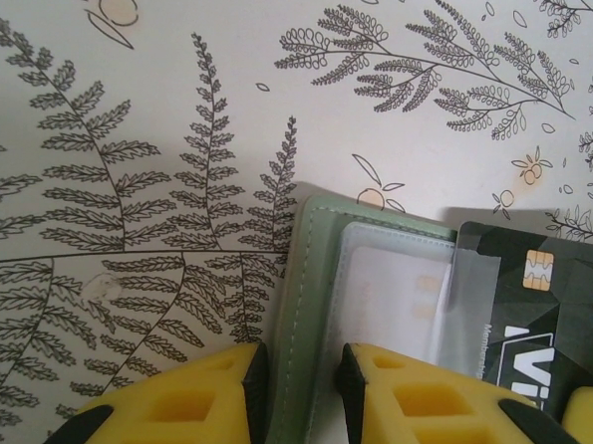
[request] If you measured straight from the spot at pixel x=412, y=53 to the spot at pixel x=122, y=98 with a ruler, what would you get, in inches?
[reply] approximately 3.0 inches
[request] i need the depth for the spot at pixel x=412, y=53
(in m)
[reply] approximately 0.108 meters
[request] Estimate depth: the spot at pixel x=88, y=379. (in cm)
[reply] approximately 8.1 centimeters
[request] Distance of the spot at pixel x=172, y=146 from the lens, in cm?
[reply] approximately 8.5 centimeters
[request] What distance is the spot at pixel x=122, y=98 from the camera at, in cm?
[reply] approximately 8.1 centimeters
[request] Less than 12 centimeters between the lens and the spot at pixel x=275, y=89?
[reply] yes
